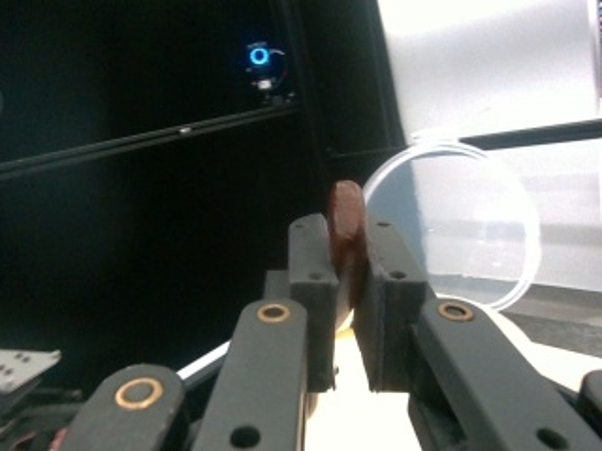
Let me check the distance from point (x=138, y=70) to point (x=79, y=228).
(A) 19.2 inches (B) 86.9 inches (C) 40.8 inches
(A)
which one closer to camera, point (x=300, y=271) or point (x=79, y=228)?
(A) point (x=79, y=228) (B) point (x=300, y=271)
(B)
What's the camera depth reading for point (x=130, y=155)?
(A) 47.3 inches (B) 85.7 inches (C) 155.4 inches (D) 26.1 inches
(A)
